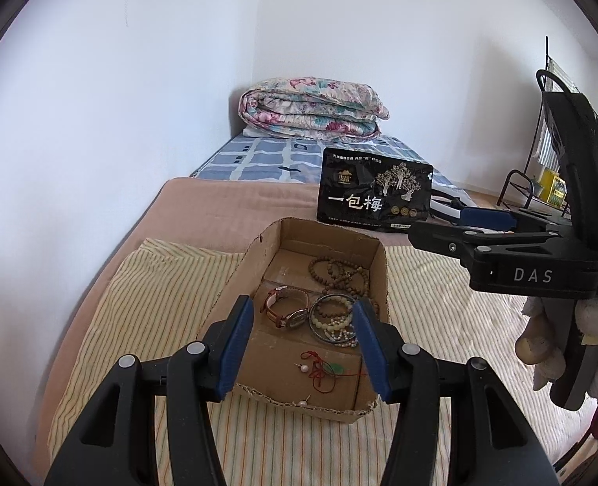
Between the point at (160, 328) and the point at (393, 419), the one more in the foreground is the point at (393, 419).
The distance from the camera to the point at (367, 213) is 472 millimeters.
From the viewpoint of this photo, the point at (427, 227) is 136 millimeters away.
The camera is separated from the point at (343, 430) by 189 millimeters.
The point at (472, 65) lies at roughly 1104 millimeters from the camera.
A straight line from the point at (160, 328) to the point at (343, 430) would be 246 millimeters long.
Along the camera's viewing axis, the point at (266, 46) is 1173 millimeters out.
